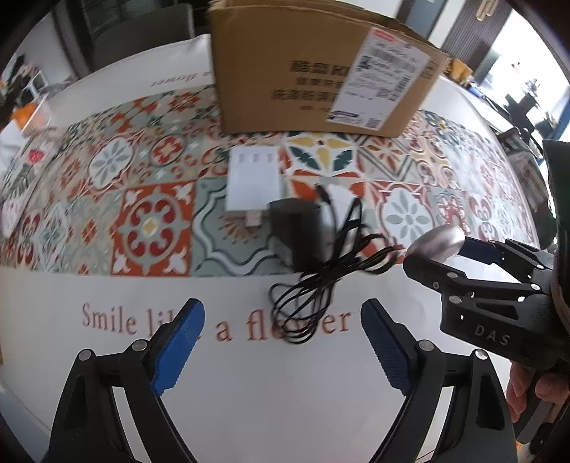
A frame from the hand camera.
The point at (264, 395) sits 157 mm from the camera.
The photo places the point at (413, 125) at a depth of 285 mm.
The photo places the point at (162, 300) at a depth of 173 mm.
